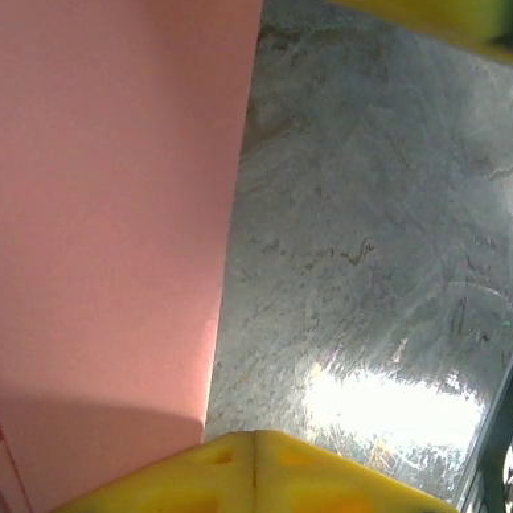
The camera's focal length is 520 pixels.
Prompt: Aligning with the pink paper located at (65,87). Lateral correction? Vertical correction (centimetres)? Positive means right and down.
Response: -2.2, -6.4

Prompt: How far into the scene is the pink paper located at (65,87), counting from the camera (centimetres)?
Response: 6.1

